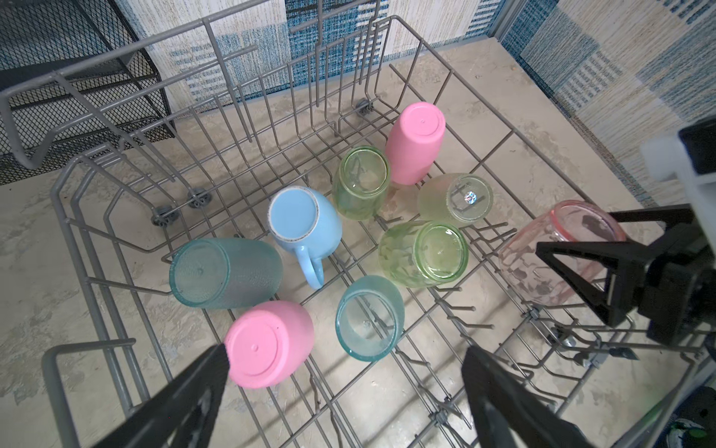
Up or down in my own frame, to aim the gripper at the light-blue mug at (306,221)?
down
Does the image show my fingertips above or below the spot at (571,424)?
above
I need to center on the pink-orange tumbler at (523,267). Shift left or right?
right
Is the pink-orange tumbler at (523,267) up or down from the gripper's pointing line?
down
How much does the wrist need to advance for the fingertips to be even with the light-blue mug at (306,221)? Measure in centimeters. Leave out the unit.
17.2
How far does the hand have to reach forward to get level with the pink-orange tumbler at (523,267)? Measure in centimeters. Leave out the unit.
17.1
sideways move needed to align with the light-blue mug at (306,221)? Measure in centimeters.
left: 3.6
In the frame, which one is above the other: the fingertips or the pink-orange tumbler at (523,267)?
the pink-orange tumbler at (523,267)
